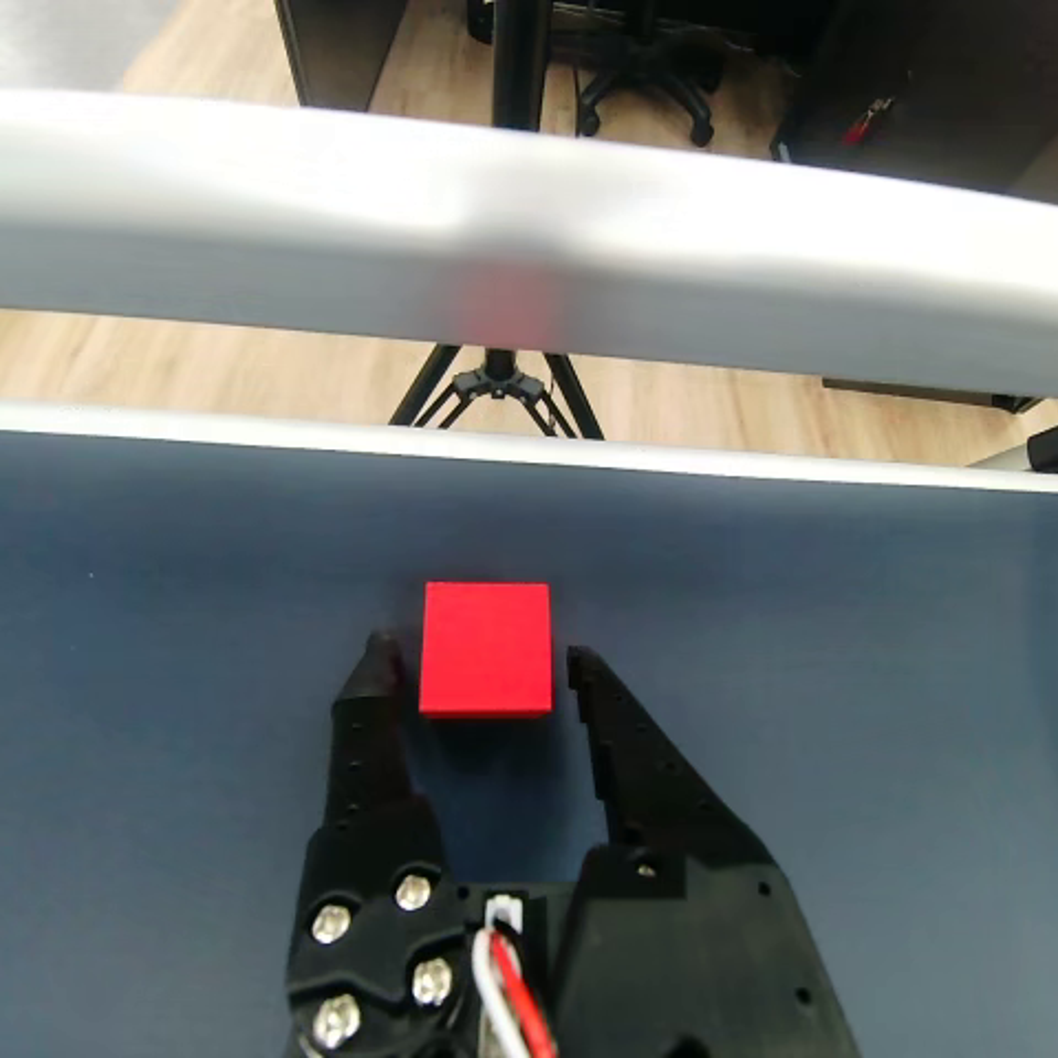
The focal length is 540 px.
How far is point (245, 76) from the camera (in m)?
1.334
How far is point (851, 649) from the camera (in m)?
0.173
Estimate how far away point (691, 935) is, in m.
0.074
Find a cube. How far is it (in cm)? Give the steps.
Location: (486, 649)
Endpoints: (486, 583), (486, 717)
Size in pixels = 717 - 583 = 134 px
Actual size ≈ 3.3 cm
Distance from the camera = focal length * actual size / size in pixels = 540 * 3.3 / 134 = 13.3 cm
